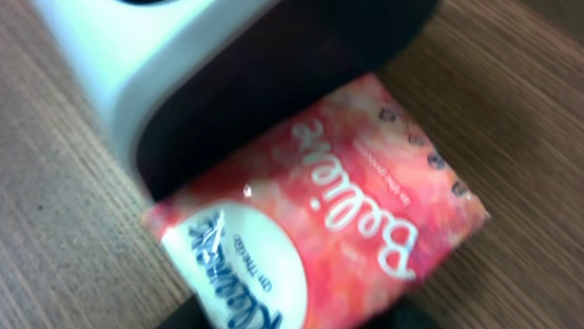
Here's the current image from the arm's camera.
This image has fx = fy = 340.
From the lens, pixel (132, 265) is about 10.6 cm away.
Measured from the camera, pixel (78, 314) is 10.0 cm away.
The z-distance from the camera to pixel (268, 267) is 6.9 cm.
The camera sees pixel (361, 278) at a depth of 6.7 cm.
Pixel (78, 314) and pixel (260, 274) sit about 6.8 cm from each other.
The range from the camera to pixel (381, 119) is 8.3 cm.
